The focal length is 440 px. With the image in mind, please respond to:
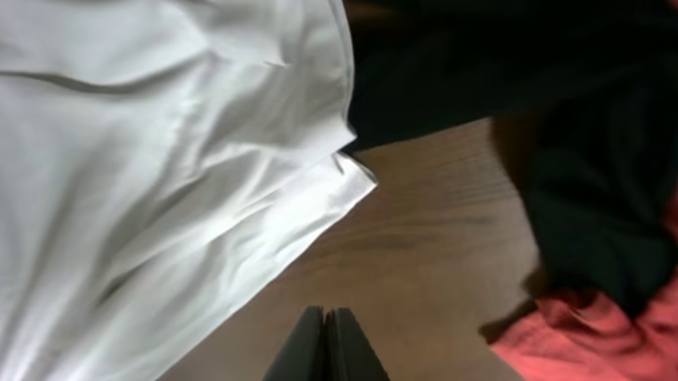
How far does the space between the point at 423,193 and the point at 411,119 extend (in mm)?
51

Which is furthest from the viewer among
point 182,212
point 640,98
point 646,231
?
point 182,212

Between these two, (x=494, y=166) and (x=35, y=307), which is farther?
(x=35, y=307)

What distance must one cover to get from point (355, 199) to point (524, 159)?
100mm

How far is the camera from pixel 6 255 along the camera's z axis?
12.98 inches

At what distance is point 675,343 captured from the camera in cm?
24.9

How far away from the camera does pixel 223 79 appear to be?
24.8 cm

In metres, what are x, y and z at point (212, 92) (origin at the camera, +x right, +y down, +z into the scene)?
(-0.074, -0.057, 0.253)

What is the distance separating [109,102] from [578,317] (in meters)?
0.308

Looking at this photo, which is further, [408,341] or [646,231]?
[408,341]

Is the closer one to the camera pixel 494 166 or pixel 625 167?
pixel 625 167

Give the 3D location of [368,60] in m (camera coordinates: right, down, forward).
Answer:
(0.016, -0.070, 0.233)

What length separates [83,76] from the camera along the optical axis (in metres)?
0.255

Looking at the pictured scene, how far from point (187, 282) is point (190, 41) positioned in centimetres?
17.0

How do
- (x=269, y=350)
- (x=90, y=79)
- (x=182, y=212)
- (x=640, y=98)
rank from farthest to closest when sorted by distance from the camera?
(x=269, y=350)
(x=182, y=212)
(x=90, y=79)
(x=640, y=98)

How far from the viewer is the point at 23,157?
0.289 metres

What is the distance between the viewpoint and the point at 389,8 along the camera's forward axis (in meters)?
0.225

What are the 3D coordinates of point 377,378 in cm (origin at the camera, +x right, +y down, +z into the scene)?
(0.5, 2.7, 6.4)

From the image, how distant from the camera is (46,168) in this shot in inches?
11.45

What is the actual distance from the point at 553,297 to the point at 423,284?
0.078 meters

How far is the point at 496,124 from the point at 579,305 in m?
0.117

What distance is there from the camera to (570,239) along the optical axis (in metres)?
0.250

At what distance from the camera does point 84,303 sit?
0.335m
